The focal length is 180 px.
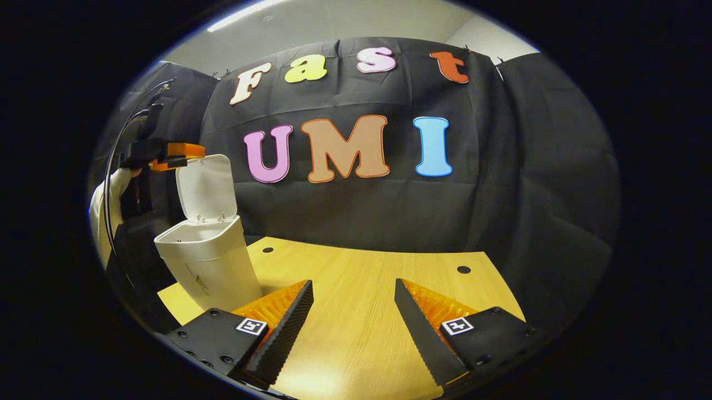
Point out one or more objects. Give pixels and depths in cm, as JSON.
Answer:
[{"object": "table", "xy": [361, 266], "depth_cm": 66.9}]

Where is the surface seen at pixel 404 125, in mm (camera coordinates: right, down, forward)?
(215, -440, 653)

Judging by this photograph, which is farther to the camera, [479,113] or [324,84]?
[324,84]

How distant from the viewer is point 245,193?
868 millimetres

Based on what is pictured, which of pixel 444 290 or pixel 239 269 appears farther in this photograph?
pixel 444 290

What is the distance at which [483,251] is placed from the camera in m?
0.747

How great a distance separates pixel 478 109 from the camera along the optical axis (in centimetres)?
54.3

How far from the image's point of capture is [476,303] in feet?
1.264

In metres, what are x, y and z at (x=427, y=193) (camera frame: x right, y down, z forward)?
(0.316, -0.121, 0.726)

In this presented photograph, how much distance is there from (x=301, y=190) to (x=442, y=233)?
69.0cm

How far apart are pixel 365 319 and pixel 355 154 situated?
68.2 cm

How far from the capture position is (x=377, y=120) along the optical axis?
0.666 m

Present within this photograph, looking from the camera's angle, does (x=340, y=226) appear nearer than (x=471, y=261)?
No

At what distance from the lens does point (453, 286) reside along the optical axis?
0.487 meters

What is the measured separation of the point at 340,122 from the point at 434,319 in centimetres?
81.8

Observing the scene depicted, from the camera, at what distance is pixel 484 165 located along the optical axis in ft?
2.063

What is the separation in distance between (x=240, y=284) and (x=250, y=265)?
3.21 inches

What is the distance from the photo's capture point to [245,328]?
2.44 inches
